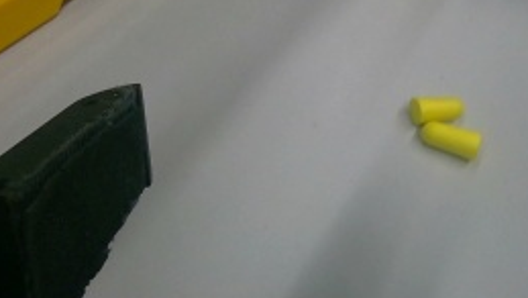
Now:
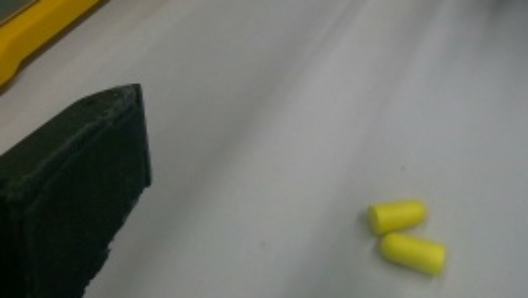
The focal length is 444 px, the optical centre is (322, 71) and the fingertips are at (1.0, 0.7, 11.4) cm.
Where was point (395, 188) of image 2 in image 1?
[434, 90]
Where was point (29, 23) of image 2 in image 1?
out of view
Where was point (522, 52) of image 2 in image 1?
out of view
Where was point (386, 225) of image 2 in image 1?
[427, 114]
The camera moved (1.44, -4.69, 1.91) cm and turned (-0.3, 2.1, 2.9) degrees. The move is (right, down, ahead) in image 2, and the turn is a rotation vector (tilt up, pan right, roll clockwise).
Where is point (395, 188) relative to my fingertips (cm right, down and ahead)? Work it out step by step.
In image 1: (434, 90)
Lens distortion: small
Without the rotation = (434, 90) rotated by (0.3, -2.1, -2.9) degrees = (418, 82)
Disparity in y = 82 - 188 = -106 px
Pixels from centre = 82 - 71 = 11 px
Depth = (focal length * move down - pixels from centre * move ahead) / disparity = (444 * (-4.69) - 11 * 1.91) / (-106) = (-2082.36 - 21.01) / (-106) = -2103.37 / (-106) = 19.8 cm
Right of the camera = (x - centre x) * depth / focal length = (395 - 322) * 19.8 / 444 = 3.3 cm
Down from the camera = (y - centre y) * depth / focal length = (188 - 71) * 19.8 / 444 = 5.2 cm
From the fingertips = (right, down, depth) - fingertips = (3.3, 5.2, 19.8) - (1.0, 0.7, 11.4) = (2.3, 4.5, 8.4) cm
Would the fingertips close on that exact spot? no
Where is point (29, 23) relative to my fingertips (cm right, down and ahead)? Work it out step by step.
In image 1: out of view, so can't triangulate
Depth by eye: about 21.8 cm
Right of the camera = (x - centre x) * depth / focal length = (29 - 322) * 21.8 / 444 = -14.4 cm
Down from the camera = (y - centre y) * depth / focal length = (23 - 71) * 21.8 / 444 = -2.4 cm
From the fingertips = (right, down, depth) - fingertips = (-14.4, -2.4, 21.8) - (1.0, 0.7, 11.4) = (-15.4, -3.1, 10.4) cm
Would the fingertips close on that exact spot? no
